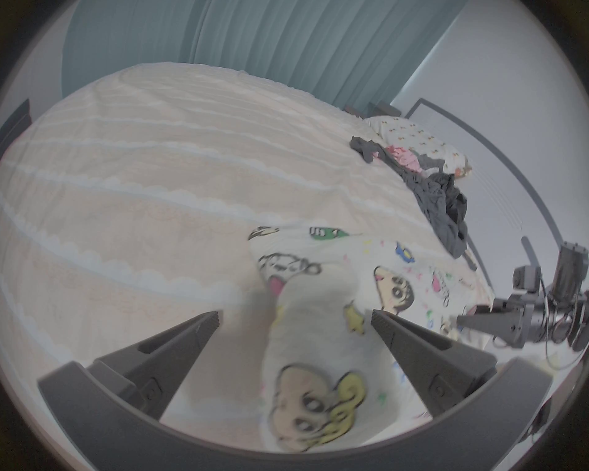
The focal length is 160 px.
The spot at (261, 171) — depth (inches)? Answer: The spot at (261, 171) sits about 7.4 in away.
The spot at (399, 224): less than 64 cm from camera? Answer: yes
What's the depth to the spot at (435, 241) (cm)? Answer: I'd say 32.4 cm.
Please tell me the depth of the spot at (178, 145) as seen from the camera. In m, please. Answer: Around 0.158 m.
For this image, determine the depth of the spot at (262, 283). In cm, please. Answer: It's about 12.0 cm away.
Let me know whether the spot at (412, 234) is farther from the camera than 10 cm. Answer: yes
